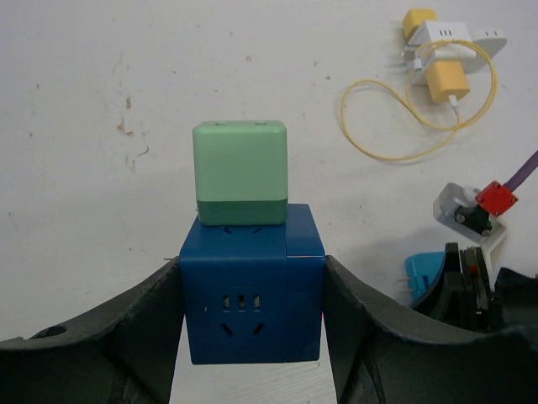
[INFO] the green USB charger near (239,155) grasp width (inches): 1.5
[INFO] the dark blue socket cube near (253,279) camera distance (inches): 5.1
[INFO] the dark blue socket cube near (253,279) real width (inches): 2.2
